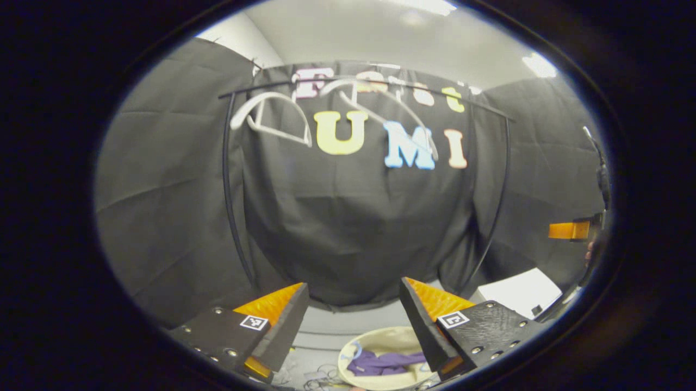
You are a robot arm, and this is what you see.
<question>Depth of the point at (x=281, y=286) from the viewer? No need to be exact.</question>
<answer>around 1.12 meters</answer>
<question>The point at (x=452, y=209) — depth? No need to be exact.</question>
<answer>around 1.00 meters</answer>
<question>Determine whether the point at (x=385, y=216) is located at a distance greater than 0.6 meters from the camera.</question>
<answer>yes</answer>
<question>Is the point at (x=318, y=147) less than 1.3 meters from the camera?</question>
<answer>yes</answer>
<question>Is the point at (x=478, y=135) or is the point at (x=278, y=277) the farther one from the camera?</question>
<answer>the point at (x=278, y=277)</answer>
